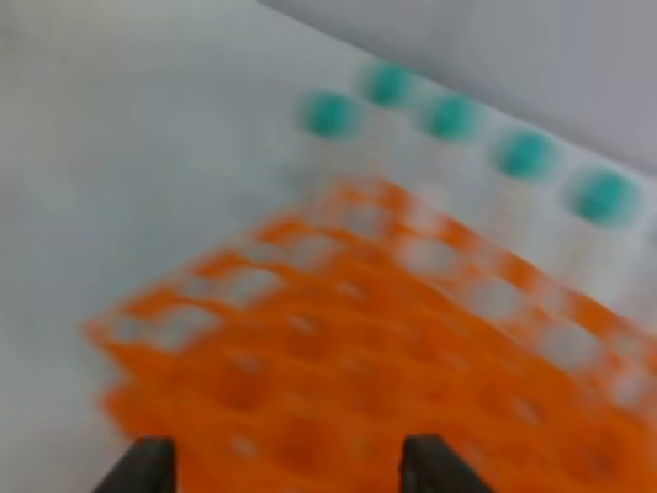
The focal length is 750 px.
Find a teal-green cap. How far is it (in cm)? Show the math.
Position in the image: (603, 197)
Edge pixels: (592, 222), (615, 174)
Apparent size = √((615 − 592)² + (222 − 174)²) = 53 px
Real size ≈ 2.3 cm
Distance = focal length × real size ÷ apparent size = 750 × 2.3 ÷ 53 = 32.5 cm
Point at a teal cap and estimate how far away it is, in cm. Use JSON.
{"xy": [526, 154], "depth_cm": 32.9}
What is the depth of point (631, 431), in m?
0.289
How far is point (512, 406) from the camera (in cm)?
29.7
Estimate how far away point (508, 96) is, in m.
0.525
